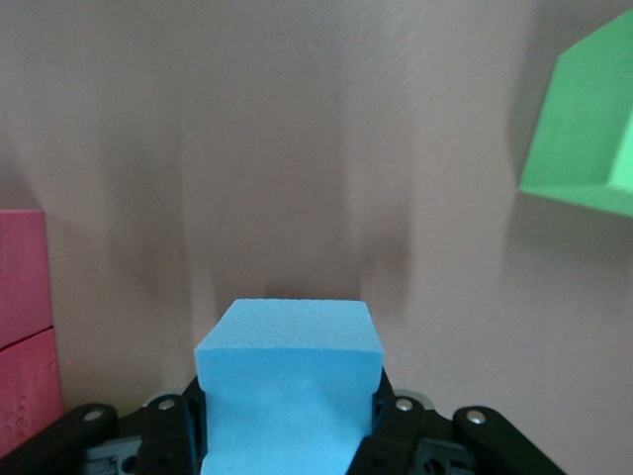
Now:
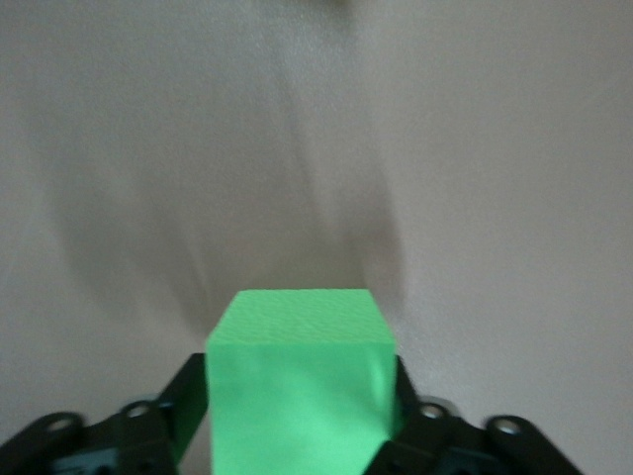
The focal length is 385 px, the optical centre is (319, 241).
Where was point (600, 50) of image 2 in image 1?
out of view
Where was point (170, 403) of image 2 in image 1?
on the gripper
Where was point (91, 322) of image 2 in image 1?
[378, 57]
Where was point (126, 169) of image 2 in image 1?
out of view
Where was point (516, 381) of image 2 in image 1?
out of view
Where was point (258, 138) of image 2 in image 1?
out of view
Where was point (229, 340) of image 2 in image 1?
moved
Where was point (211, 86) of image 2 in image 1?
out of view
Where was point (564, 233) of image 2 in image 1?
out of view
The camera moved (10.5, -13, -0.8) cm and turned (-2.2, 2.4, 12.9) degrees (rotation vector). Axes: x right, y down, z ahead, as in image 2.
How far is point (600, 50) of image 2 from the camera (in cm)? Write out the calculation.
Same point in image 1: out of view, so can't triangulate
Depth ≈ 16.6 cm
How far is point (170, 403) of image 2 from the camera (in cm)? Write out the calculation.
Same point in image 1: it moves with the camera, so can't triangulate
Depth ≈ 11.9 cm
